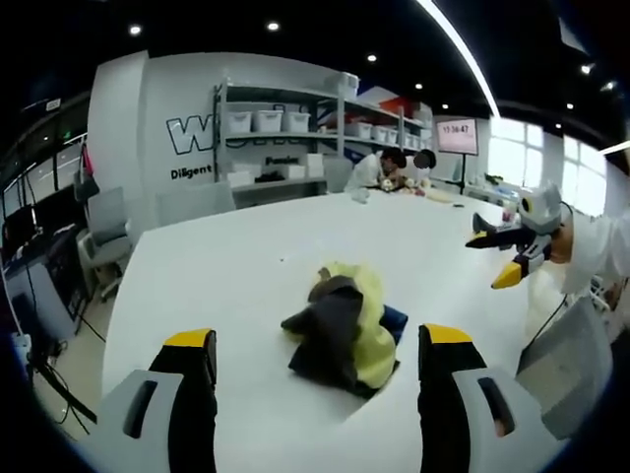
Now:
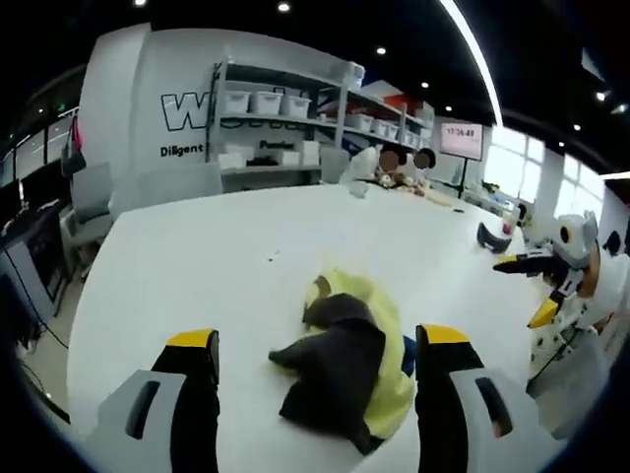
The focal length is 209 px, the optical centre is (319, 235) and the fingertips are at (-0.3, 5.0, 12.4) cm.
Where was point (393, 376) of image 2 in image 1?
[373, 330]
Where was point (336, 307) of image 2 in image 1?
[331, 284]
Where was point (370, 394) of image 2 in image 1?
[355, 343]
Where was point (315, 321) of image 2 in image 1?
[316, 297]
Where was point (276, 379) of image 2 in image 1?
[286, 344]
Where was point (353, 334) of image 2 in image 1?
[340, 296]
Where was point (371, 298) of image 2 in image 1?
[358, 274]
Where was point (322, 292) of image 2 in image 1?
[323, 277]
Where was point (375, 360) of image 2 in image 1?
[355, 313]
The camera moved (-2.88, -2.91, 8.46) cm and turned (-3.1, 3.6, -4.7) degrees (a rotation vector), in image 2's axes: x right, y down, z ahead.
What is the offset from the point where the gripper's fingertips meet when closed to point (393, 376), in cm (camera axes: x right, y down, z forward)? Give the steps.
In image 1: (373, 330)
Lens distortion: too large to triangulate
Depth by eye ≈ 15.8 cm
Right of the camera ≈ 7.1 cm
Down from the camera ≈ 13.6 cm
From the fingertips = (right, down, depth) − fingertips = (7.1, 13.6, 15.8) − (-0.3, 5.0, 12.4) = (7.4, 8.6, 3.4) cm
If I closed now, would that point be between the fingertips? no
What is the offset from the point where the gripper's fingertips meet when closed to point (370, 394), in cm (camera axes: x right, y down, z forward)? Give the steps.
In image 1: (355, 343)
Lens distortion: too large to triangulate
Depth by eye ≈ 13.2 cm
Right of the camera ≈ 4.2 cm
Down from the camera ≈ 13.1 cm
From the fingertips = (right, down, depth) − fingertips = (4.2, 13.1, 13.2) − (-0.3, 5.0, 12.4) = (4.5, 8.1, 0.8) cm
If I closed now, would that point be between the fingertips? no
